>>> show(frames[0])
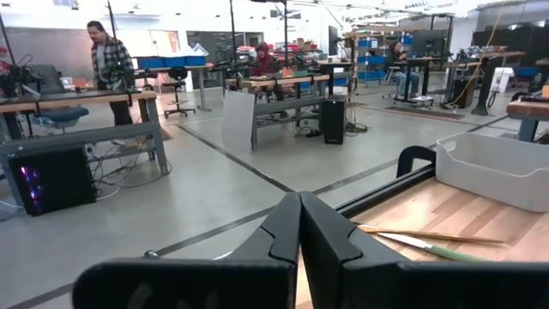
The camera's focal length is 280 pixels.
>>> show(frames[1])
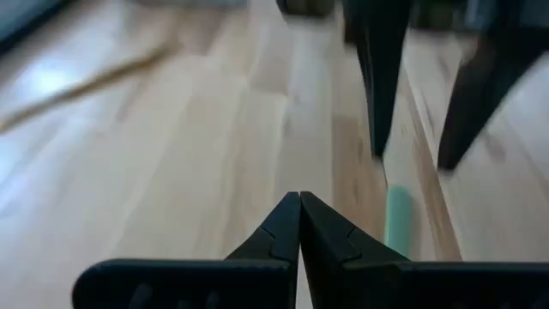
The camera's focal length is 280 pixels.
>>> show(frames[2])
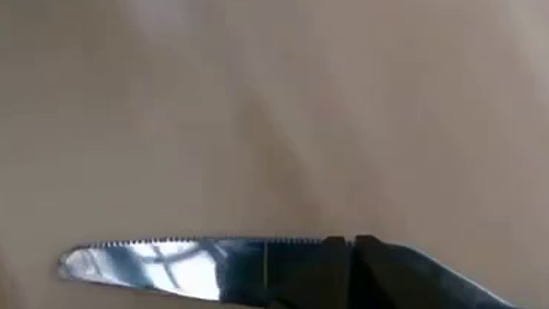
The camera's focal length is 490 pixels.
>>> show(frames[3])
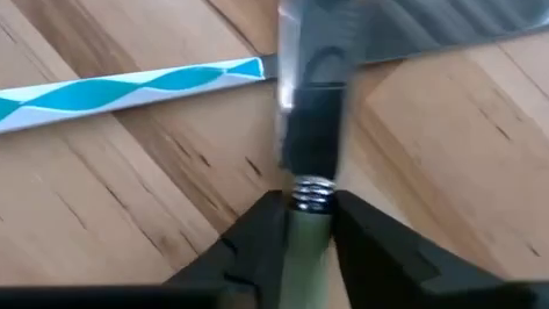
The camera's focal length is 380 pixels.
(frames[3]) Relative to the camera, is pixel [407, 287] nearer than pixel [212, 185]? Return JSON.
{"value": true}
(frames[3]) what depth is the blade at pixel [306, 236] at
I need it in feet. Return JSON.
{"value_ft": 0.3}
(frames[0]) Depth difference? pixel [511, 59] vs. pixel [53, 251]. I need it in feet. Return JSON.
{"value_ft": 8.8}
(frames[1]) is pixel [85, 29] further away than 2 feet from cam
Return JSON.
{"value": false}
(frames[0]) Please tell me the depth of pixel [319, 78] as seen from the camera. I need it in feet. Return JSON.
{"value_ft": 13.0}
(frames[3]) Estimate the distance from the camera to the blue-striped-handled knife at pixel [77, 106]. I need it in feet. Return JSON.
{"value_ft": 0.3}
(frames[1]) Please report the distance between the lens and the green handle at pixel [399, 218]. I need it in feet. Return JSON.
{"value_ft": 0.7}
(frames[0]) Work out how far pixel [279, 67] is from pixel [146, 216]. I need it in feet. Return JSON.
{"value_ft": 8.4}
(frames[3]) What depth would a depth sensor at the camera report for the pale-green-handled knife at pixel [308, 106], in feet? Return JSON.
{"value_ft": 0.3}
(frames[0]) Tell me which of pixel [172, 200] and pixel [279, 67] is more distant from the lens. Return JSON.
{"value": "pixel [279, 67]"}
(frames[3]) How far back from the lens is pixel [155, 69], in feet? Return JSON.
{"value_ft": 0.3}
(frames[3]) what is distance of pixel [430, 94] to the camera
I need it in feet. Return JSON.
{"value_ft": 0.3}
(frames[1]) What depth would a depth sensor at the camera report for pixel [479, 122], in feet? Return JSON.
{"value_ft": 0.4}
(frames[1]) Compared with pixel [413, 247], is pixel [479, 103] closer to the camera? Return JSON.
{"value": true}
